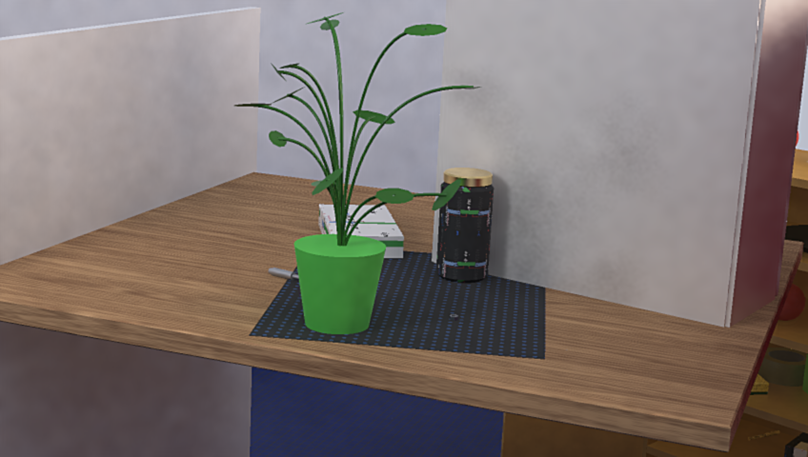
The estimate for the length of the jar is 0.16 metres.
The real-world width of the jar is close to 0.07 metres.
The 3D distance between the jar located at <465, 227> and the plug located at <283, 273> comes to 0.26 metres.
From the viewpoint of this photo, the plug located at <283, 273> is 1.85 metres away.
